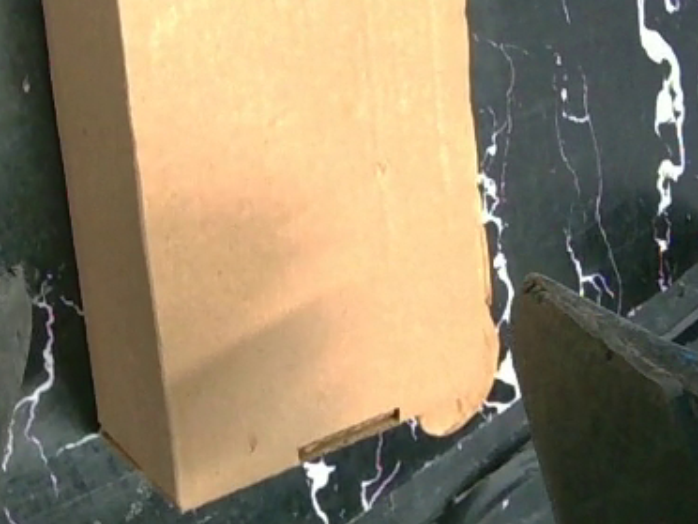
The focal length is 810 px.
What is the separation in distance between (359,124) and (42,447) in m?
0.113

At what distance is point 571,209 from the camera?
32.4 centimetres

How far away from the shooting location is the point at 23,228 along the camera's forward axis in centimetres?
19.0

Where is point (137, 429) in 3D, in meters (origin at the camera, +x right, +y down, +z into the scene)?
(-0.048, 0.037, 0.182)

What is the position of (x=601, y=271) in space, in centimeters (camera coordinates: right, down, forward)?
(10.3, 0.3, 34.3)

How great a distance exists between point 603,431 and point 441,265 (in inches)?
3.75

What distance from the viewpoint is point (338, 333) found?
18.9cm

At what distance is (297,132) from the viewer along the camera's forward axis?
0.571 ft

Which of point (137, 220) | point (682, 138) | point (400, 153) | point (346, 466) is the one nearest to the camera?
point (137, 220)

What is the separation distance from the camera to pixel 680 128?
36.6 centimetres

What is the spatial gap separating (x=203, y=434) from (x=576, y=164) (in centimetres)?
20.7

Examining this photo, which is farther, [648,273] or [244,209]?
[648,273]

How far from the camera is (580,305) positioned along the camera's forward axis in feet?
0.416

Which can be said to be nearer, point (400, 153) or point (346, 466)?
point (400, 153)

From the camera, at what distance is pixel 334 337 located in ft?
0.618

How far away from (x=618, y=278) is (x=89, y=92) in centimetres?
25.3

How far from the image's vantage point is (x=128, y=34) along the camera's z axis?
147 mm

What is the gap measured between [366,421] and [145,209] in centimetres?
7.8

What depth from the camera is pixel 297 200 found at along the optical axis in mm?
177

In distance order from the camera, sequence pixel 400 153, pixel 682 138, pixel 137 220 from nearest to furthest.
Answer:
pixel 137 220 → pixel 400 153 → pixel 682 138

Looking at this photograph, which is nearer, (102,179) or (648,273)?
(102,179)

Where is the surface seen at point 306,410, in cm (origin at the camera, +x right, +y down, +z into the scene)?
(-1.0, 3.3, 18.7)
